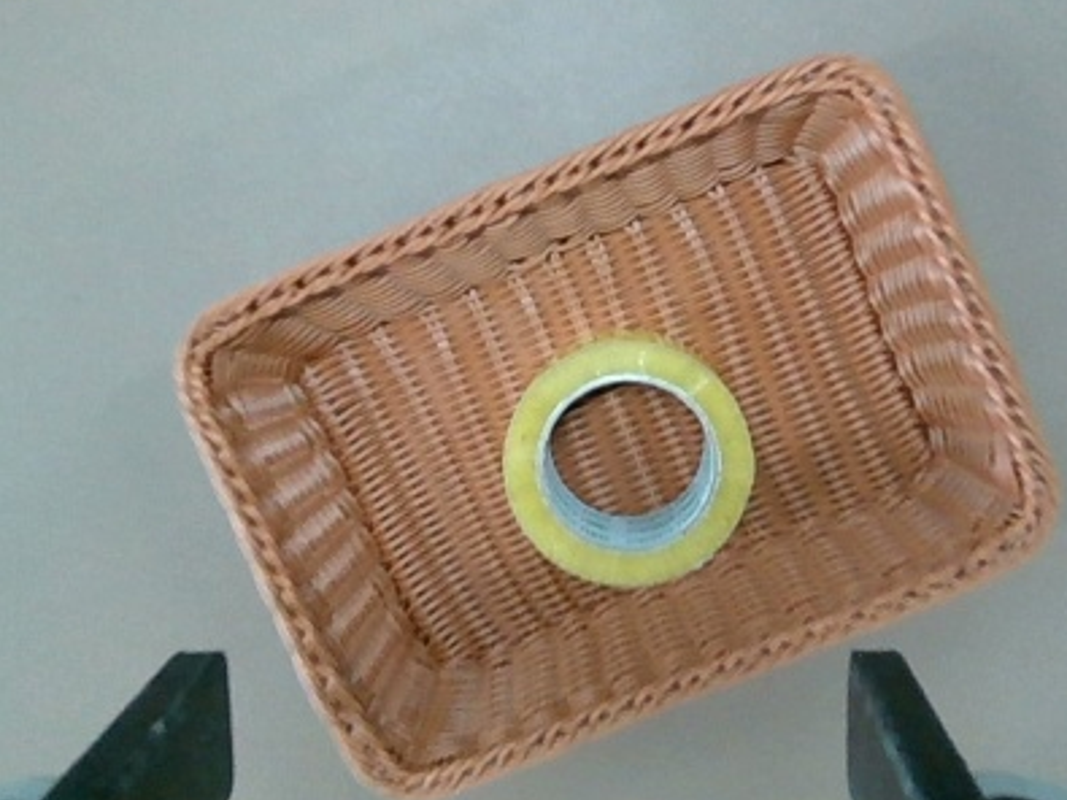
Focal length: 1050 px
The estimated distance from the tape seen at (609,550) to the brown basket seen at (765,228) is 6.7 in.
